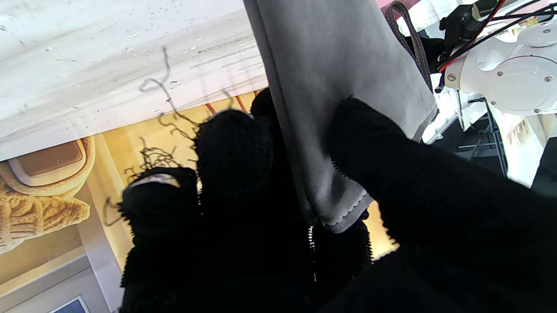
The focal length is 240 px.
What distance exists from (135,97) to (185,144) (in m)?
0.196

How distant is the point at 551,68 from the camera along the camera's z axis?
269 millimetres

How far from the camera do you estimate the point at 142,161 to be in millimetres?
491

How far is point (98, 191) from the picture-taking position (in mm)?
442

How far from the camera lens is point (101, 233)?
0.425 meters

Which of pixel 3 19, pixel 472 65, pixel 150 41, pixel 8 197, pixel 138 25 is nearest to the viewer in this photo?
pixel 3 19

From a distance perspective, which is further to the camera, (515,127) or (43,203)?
(515,127)

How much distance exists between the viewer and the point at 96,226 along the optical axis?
16.71 inches

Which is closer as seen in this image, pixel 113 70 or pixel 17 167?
pixel 113 70

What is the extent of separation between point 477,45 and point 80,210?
2.228 feet

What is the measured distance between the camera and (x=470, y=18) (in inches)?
12.38

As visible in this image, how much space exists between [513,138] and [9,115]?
6.442 ft

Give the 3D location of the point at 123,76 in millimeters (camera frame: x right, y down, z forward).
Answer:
(-177, -92, 271)

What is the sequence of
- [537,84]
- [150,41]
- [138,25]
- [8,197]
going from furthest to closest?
[8,197]
[537,84]
[150,41]
[138,25]

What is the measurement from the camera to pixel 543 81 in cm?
27.8

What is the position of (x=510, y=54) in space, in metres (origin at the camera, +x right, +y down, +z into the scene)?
(0.296, -0.129, 0.296)

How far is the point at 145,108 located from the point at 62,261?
0.291 meters

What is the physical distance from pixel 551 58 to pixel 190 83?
1.567ft

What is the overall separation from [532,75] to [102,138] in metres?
0.687

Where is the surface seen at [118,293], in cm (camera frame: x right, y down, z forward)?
(-28.5, 24.7, 42.3)

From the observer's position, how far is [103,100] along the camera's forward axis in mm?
317

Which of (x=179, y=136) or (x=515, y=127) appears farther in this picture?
(x=515, y=127)

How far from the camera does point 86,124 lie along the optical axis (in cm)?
38.4
